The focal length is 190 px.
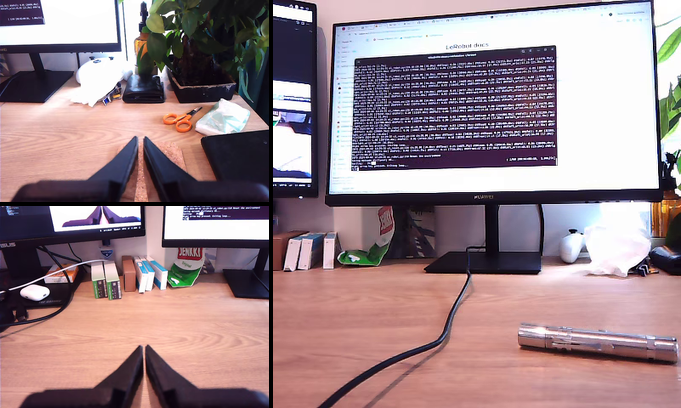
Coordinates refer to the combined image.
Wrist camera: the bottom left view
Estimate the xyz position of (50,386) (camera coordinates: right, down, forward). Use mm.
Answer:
(-119, 102, 258)

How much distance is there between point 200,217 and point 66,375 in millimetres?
410

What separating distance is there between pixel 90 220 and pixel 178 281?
26.9cm

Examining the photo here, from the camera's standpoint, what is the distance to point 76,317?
40.1 cm

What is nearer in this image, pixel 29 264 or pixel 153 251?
pixel 29 264

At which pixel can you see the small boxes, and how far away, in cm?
[126, 277], 48.1 cm

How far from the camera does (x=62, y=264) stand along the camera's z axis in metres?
0.553

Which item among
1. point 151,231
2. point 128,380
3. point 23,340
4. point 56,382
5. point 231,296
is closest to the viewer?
point 128,380

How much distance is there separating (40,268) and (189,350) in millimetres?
438

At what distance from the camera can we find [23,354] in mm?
312

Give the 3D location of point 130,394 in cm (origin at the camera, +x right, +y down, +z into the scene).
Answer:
(-0.4, 3.5, 8.0)

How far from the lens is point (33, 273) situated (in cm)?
50.8

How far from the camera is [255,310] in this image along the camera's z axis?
40.4 centimetres

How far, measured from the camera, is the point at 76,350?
1.035 feet

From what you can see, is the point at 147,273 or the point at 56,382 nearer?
the point at 56,382

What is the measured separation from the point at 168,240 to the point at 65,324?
300 mm

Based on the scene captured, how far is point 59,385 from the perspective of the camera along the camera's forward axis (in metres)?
0.258

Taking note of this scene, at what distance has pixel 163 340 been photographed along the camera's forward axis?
33.1 centimetres
